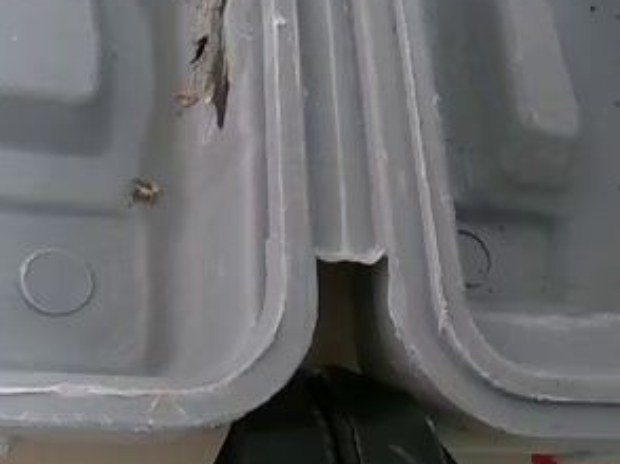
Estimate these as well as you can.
camera depth of the surface at [176, 239] (inches) = 4
the surface at [414, 391] z-depth (inches) = 3
distance camera to the surface at [382, 422] (inches) = 3
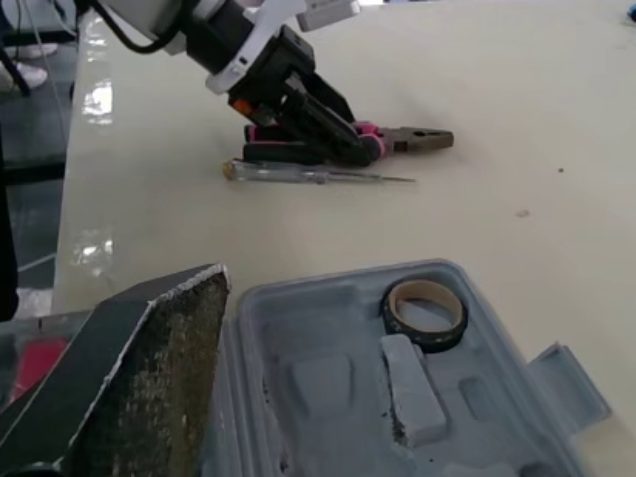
camera depth of the surface at [371, 320] (inches) = 12
the surface at [562, 409] z-depth (inches) = 10
distance camera to the surface at [301, 453] (inches) = 10
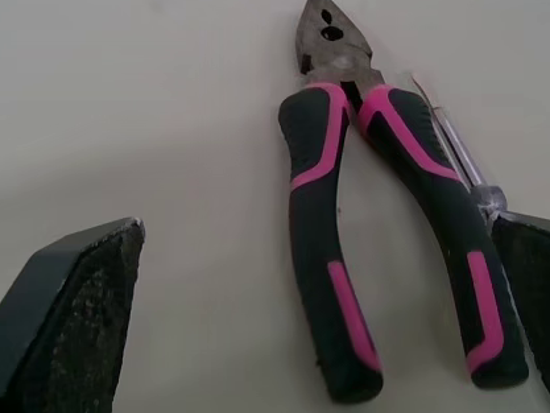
camera depth of the surface at [404, 372] (inches) = 5
the surface at [289, 350] z-depth (inches) = 5
distance camera to the surface at [300, 408] (inches) = 5
